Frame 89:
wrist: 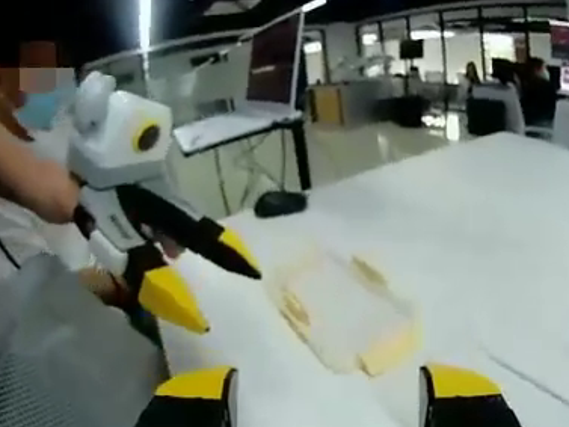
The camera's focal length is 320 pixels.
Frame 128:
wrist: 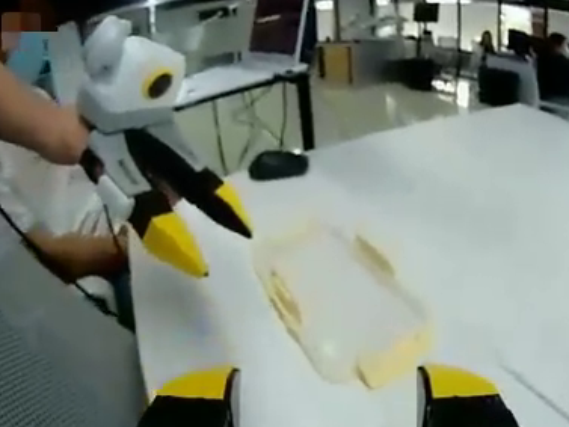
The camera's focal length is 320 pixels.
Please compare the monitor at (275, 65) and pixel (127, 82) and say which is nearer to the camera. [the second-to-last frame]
The monitor at (275, 65) sits closer.
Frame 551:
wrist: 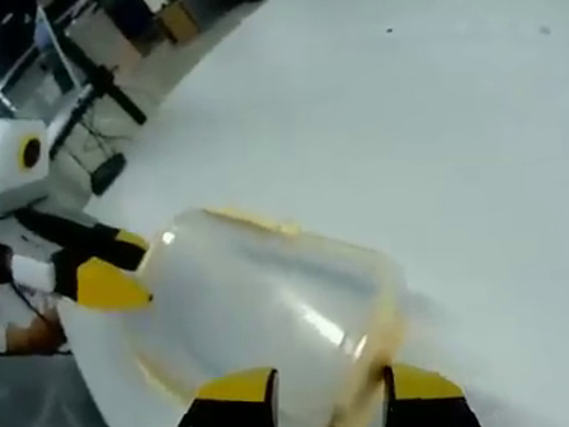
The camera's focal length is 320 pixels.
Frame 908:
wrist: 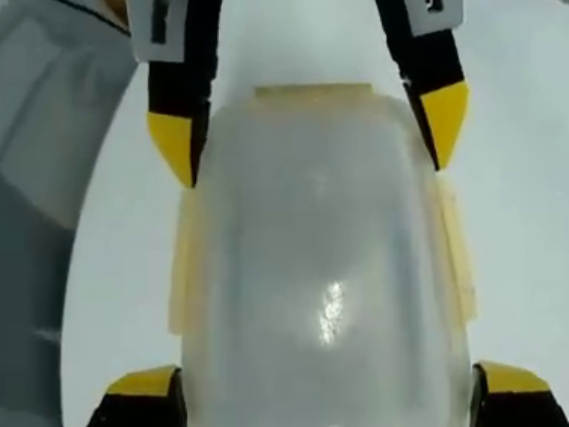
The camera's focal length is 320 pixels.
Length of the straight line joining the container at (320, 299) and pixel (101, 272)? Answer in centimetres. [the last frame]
About 16 cm apart.
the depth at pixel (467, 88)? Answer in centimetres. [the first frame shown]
Somewhere near 430 cm.
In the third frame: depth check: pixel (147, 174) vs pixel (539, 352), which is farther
Pixel (147, 174) is further away.
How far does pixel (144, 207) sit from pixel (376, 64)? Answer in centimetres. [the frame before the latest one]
That's roughly 36 cm.
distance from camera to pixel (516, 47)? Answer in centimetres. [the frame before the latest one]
25 cm.
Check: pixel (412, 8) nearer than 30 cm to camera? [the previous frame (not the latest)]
no
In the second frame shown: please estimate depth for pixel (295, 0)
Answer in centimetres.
The depth is 54 cm.
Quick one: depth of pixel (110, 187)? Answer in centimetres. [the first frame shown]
22 cm from the camera.
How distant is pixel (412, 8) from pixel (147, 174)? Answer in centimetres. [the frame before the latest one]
They're about 49 cm apart.
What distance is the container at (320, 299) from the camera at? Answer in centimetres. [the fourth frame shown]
The container at (320, 299) sits about 14 cm away.
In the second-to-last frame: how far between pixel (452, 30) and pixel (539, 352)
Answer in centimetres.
Approximately 37 cm.
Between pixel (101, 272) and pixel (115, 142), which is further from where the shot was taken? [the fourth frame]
That would be pixel (115, 142).
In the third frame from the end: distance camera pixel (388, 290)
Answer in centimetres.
Pixel (388, 290) sits about 28 cm away.
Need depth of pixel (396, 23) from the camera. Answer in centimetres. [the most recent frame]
9 cm, roughly.
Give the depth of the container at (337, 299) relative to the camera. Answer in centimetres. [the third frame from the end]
The depth is 29 cm.
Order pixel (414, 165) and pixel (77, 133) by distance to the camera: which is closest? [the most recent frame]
Pixel (414, 165), it seems.
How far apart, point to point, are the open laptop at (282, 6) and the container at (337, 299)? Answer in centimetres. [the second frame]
~61 cm
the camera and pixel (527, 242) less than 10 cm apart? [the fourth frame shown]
no
